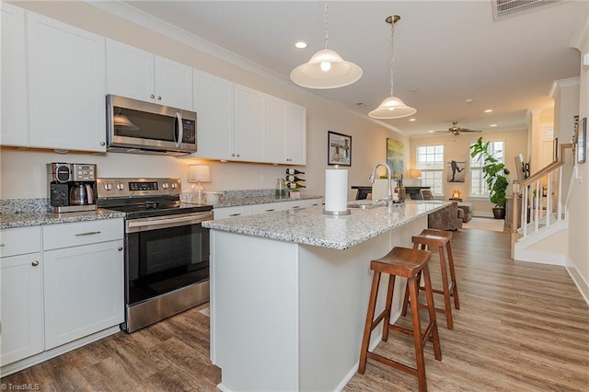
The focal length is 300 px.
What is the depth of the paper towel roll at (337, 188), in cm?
201.4
